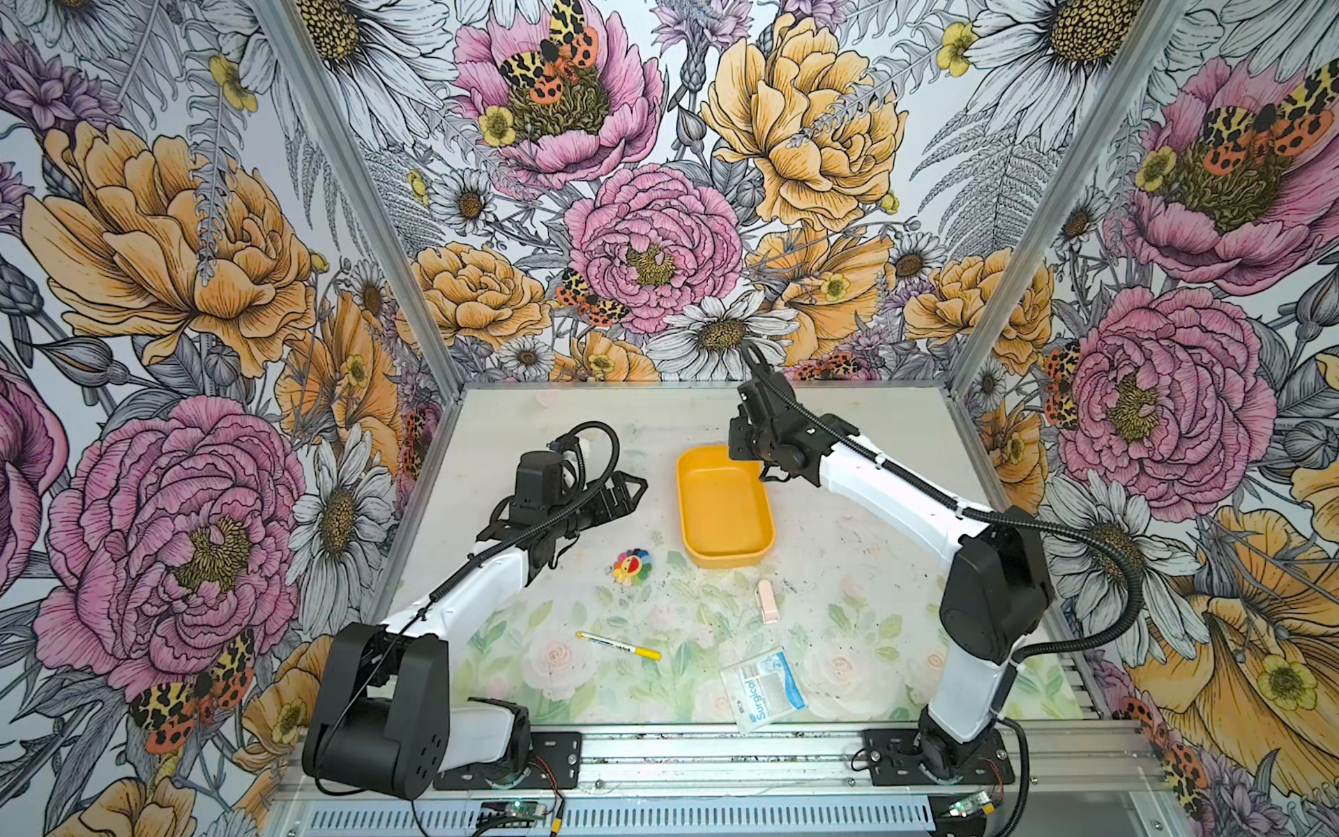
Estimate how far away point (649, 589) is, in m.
0.921
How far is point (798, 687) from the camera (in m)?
0.817
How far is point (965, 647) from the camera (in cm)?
52.2
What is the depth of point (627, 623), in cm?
88.5
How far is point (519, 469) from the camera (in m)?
0.677
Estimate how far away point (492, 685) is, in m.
0.820
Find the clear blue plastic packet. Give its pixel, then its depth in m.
(761, 688), 0.812 m
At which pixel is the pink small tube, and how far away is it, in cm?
(767, 600), 88.1 cm
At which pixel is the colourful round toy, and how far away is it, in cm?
(632, 568), 93.1 cm
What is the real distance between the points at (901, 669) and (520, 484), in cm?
65.2
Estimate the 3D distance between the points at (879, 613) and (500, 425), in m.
0.848
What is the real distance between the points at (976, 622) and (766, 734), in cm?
42.7
